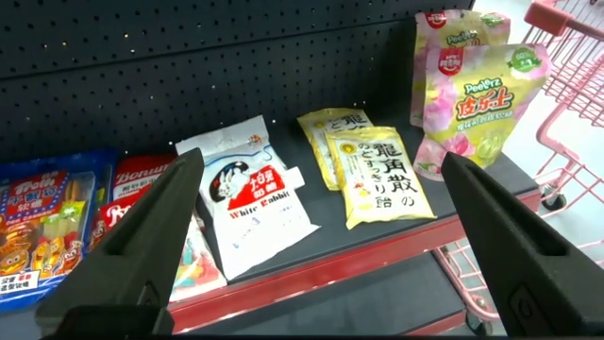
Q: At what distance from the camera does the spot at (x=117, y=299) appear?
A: 0.068 metres
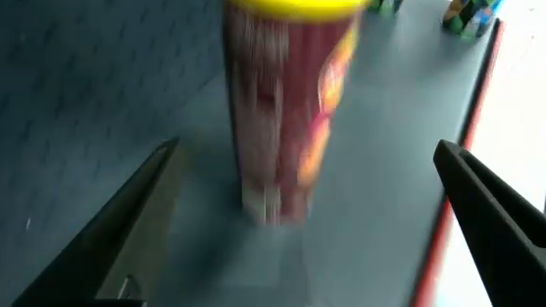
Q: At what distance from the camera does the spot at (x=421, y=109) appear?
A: 0.380 metres
